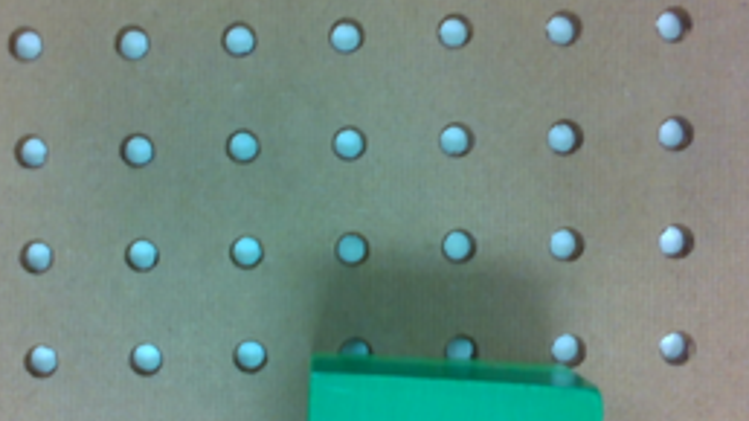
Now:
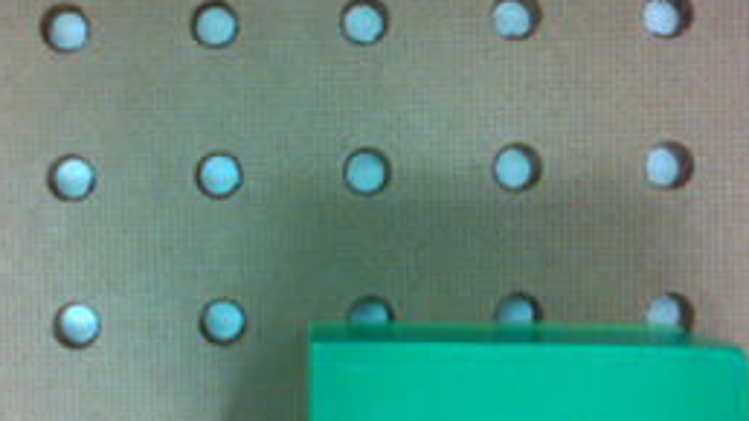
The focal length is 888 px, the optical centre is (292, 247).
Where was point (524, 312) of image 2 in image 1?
[465, 347]
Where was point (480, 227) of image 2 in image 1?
[433, 289]
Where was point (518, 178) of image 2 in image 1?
[460, 252]
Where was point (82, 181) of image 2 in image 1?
[149, 256]
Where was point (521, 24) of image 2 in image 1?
[460, 144]
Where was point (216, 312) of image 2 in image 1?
[245, 349]
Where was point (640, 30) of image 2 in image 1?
[545, 150]
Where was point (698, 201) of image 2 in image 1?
[588, 270]
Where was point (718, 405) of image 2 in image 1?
[582, 419]
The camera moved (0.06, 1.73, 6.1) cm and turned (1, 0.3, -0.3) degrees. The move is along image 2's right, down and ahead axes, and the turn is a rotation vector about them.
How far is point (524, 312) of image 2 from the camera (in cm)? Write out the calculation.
In image 1: (465, 347)
Lens distortion: small
With the camera's turn undone = (465, 347) rotated by (-1, -0.3, 0.3) degrees = (460, 364)
Shift in x = 460 - 524 = -64 px
Pixels from centre = 460 - 292 = 168 px
Depth = (focal length * move right - pixels from centre * move ahead) / shift = (888 * 0.06 - 168 * 6.1) / (-64) = (53.28 - 1024.8) / (-64) = -971.52 / (-64) = 15.2 cm
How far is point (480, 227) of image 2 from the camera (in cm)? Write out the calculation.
In image 1: (433, 289)
Lens distortion: small
With the camera's turn undone = (433, 289) rotated by (-1, -0.3, 0.3) degrees = (428, 305)
Shift in y = 305 - 227 = 78 px
Pixels from centre = 305 - 247 = 58 px
Depth = (focal length * move down - pixels from centre * move ahead) / shift = (888 * 1.73 - 58 * 6.1) / 78 = (1536.24 - 353.8) / 78 = 1182.44 / 78 = 15.2 cm
